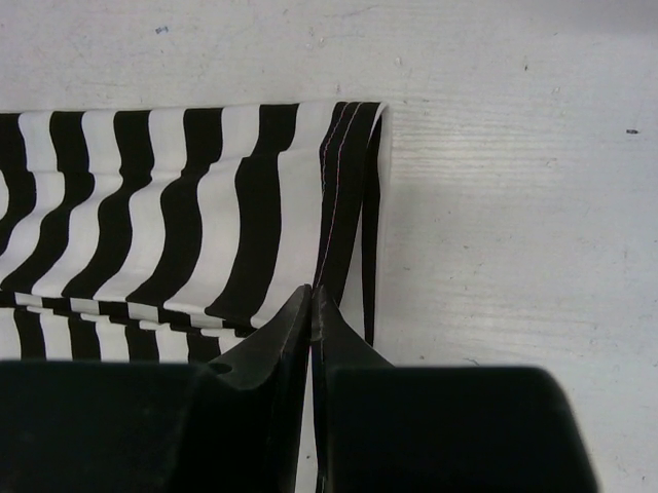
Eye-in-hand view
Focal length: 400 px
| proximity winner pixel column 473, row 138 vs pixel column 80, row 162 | Pixel column 473, row 138 |
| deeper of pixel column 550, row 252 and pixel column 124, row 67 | Pixel column 124, row 67 |
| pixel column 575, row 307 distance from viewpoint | 0.181 metres |
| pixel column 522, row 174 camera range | 0.178 metres |
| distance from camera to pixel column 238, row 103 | 0.199 metres |
